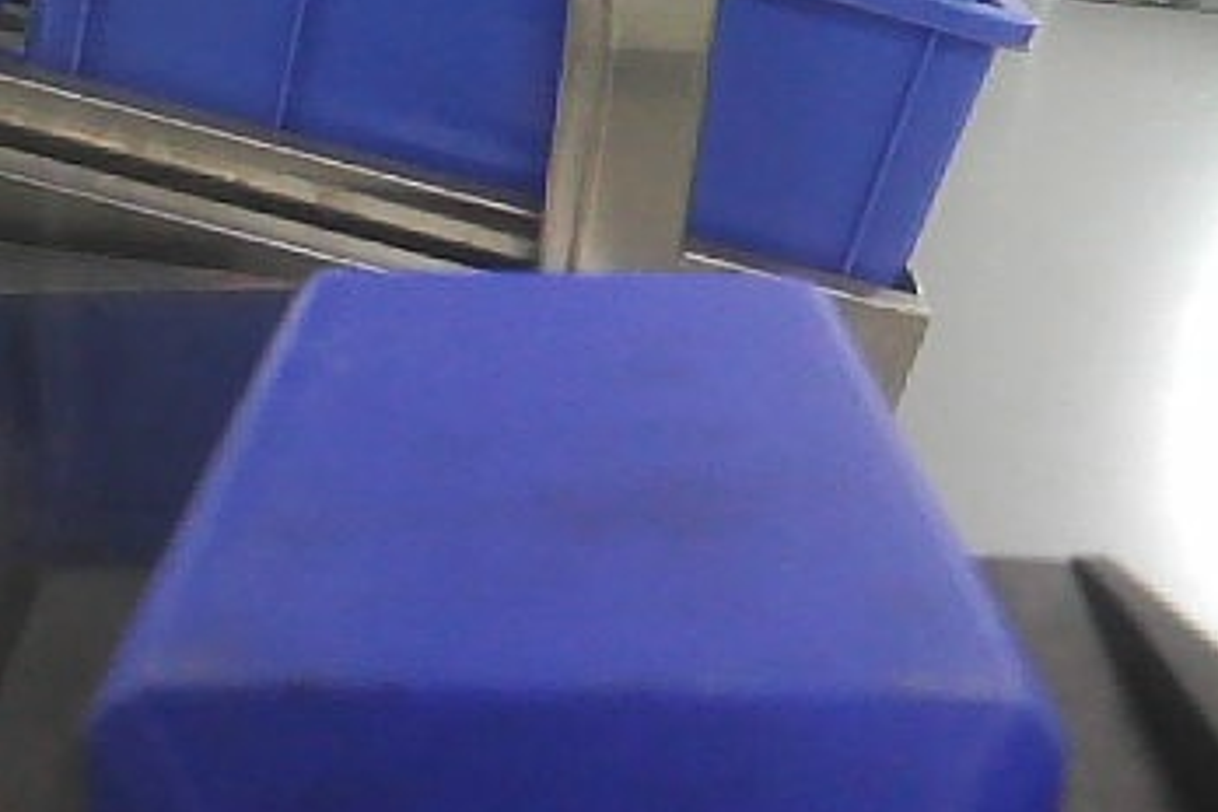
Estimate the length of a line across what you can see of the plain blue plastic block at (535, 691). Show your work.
Actual size ≈ 3.8 cm
Edge pixels: (106, 691), (1041, 691)
Size in the image = 1041 - 106 = 935 px
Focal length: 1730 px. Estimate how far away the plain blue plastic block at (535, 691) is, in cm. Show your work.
Depth = focal length * actual size / size in the image = 1730 * 3.8 / 935 = 7.0 cm
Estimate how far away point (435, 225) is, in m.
0.830
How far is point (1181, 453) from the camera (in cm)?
231.1
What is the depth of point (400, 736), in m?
0.071
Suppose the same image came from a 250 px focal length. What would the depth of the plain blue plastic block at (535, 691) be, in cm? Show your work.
Depth = focal length * actual size / size in the image = 250 * 3.8 / 935 = 1.0 cm
